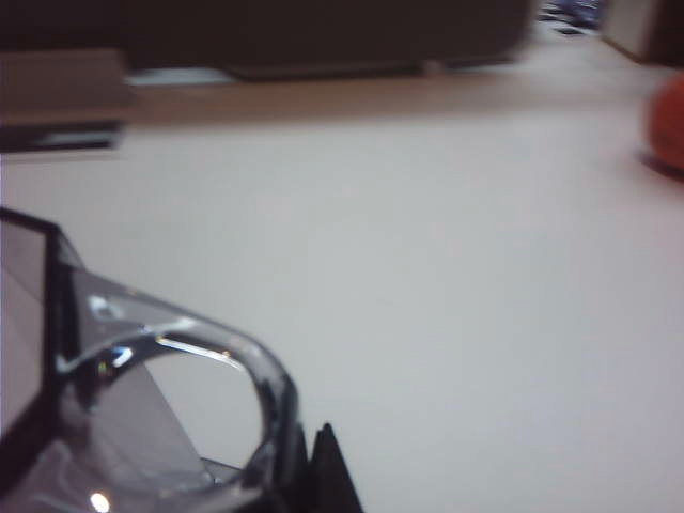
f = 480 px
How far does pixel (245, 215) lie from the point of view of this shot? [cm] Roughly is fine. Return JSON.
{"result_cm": 35}

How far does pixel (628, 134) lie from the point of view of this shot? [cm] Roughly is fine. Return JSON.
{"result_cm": 45}

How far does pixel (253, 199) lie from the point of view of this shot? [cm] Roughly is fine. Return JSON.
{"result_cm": 37}

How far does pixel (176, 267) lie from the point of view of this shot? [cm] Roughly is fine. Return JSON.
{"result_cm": 31}

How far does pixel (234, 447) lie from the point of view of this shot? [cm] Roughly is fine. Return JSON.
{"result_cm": 22}

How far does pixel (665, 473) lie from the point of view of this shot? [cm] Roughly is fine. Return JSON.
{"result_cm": 21}

